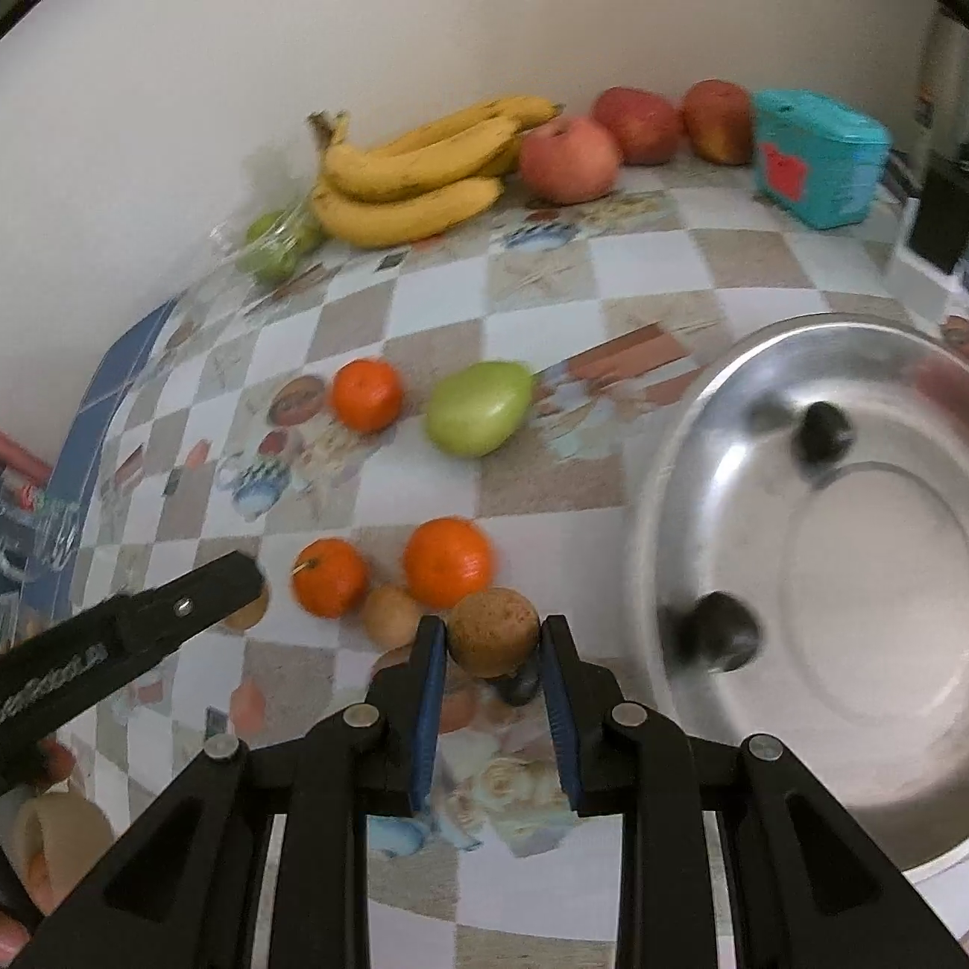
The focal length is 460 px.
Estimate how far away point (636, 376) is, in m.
0.207
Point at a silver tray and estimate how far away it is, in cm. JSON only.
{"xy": [872, 513], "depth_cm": 14.6}
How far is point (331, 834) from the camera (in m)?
0.051
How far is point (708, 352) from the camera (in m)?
0.198
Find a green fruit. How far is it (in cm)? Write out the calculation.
Pixel: (479, 405)
Edges: (427, 408), (528, 408)
Apparent span = 528 - 427 = 101 px
Real span ≈ 4.4 cm
Depth = focal length * real span / apparent span = 460 * 4.4 / 101 = 20.0 cm
